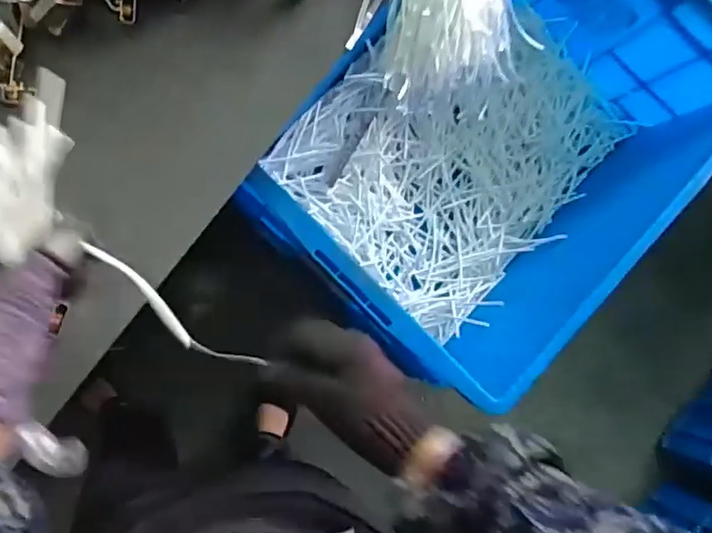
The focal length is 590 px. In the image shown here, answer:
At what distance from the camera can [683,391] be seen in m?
1.258

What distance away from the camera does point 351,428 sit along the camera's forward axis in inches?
17.73

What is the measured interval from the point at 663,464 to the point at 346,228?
2.885 ft

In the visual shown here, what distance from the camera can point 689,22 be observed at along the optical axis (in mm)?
758

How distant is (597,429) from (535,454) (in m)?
1.130

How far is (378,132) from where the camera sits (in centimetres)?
82.5

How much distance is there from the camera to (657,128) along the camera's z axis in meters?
0.865

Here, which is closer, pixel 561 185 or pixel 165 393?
pixel 561 185

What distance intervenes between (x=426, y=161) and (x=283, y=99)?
353 millimetres

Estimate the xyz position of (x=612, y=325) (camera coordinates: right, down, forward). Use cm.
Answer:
(56.1, 13.2, 144.2)

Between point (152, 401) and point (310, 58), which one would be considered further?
point (152, 401)

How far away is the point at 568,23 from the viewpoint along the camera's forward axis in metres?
0.844

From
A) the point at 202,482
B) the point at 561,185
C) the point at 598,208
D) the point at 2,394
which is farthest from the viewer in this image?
the point at 202,482

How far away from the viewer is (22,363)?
294 millimetres

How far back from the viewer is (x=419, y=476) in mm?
431

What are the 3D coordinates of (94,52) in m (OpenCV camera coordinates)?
(-0.229, -0.187, 0.486)

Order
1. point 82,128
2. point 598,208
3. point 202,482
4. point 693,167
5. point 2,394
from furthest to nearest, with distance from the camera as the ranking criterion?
1. point 202,482
2. point 598,208
3. point 693,167
4. point 82,128
5. point 2,394

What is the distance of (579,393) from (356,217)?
929 mm

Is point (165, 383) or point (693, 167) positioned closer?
point (693, 167)

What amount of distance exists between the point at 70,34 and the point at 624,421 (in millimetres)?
1325

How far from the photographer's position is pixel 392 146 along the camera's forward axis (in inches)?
33.04

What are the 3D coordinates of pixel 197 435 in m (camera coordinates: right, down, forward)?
(-0.279, 0.295, 1.007)

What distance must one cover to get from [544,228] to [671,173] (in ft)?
0.539
